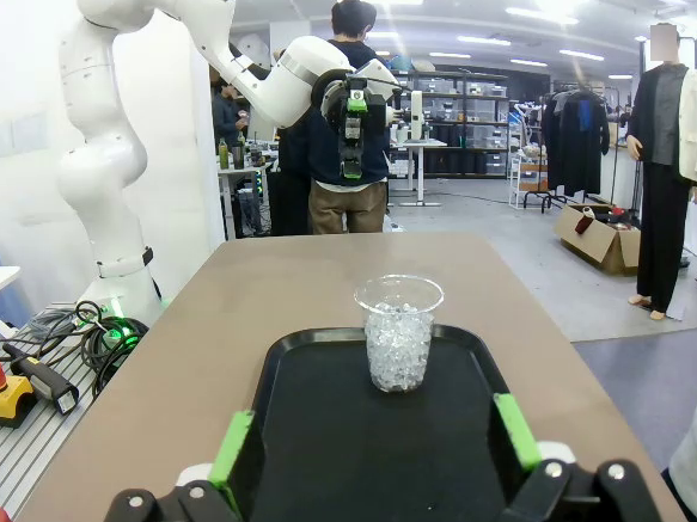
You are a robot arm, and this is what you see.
depth from camera for the surface at (378, 399)
Answer:
0.4 metres
depth from camera for the surface at (122, 83)
Answer:
1.6 metres
depth from camera for the surface at (372, 335)
Answer:
0.4 metres
depth from camera for the surface at (587, 191)
Answer:
3.7 metres
depth from camera for the surface at (193, 69)
Answer:
1.6 metres
depth from camera for the surface at (641, 237)
Answer:
2.1 metres
